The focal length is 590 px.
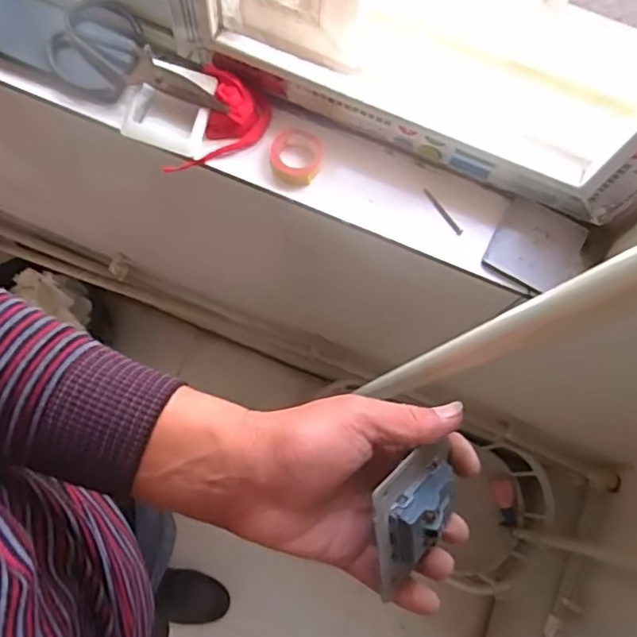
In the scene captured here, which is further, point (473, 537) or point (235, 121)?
point (473, 537)

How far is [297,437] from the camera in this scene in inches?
12.10

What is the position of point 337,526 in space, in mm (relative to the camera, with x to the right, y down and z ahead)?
(12, 123, 347)

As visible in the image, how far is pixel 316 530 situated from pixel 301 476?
0.168ft

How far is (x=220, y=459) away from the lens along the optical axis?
31.1 cm

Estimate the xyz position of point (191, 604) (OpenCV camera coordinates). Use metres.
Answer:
(-0.275, 0.620, 1.272)

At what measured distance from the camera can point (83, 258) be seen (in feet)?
3.955

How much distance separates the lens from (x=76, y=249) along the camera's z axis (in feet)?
3.927

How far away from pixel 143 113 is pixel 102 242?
576mm

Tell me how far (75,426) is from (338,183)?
40.0 centimetres

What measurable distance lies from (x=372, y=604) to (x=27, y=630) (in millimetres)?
1250

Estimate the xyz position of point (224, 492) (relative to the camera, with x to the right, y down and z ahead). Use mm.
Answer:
(-50, 93, 314)

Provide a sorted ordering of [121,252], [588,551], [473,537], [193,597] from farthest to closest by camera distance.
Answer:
[473,537]
[193,597]
[121,252]
[588,551]

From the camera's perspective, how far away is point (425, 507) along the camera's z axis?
1.076ft

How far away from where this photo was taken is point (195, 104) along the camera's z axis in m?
0.612

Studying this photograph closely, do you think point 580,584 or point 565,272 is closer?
point 565,272

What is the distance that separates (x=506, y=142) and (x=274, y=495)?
513mm

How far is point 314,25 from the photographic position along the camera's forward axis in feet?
2.003

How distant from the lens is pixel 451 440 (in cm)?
36.8

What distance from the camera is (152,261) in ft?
3.805

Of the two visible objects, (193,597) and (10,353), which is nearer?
(10,353)

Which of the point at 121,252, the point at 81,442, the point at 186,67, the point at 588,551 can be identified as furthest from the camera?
the point at 121,252

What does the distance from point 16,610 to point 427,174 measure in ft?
1.782
